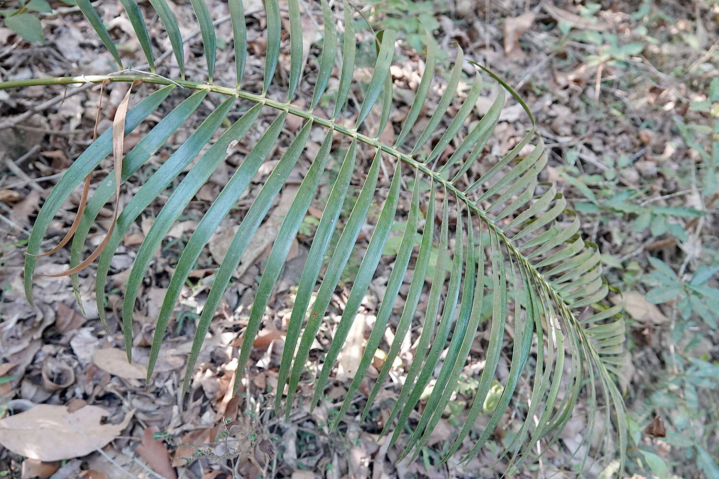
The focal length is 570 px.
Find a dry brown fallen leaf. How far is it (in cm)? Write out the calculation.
Pixel: (118, 363)
Edge pixels: (92, 353), (146, 375)
Size in the image = sqrt((146 - 92)**2 + (375 - 353)**2) = 58 px
Physical size ~ 7.5 cm
Distance = focal length * physical size / size in the image = 570 * 7.5 / 58 = 73.7 cm
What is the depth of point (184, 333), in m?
0.787
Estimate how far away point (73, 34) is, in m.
0.940
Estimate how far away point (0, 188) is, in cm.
79.5
